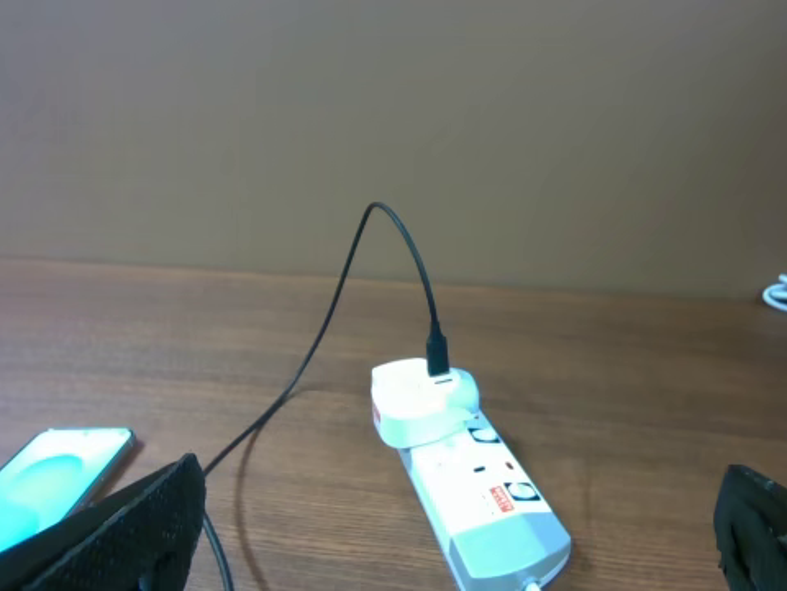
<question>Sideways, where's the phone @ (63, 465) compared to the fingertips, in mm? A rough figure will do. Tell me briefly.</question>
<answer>Maybe 259 mm left.</answer>
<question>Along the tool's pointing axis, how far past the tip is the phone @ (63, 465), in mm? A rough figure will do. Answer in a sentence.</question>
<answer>It's 191 mm.</answer>
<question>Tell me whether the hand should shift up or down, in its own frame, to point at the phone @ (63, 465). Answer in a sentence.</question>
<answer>Shift down.</answer>
